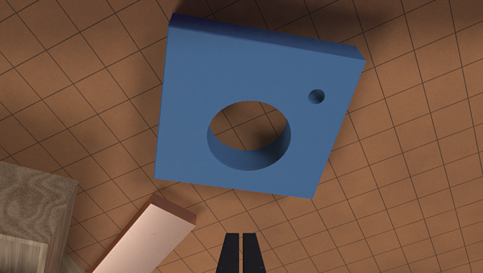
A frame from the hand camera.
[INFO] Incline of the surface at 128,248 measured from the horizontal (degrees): 0
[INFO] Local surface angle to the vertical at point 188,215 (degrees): 0
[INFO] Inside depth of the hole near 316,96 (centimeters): 0.4
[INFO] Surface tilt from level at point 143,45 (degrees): 0
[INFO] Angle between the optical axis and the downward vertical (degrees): 34
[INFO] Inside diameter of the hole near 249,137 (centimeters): 3.7
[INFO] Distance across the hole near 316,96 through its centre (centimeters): 0.7
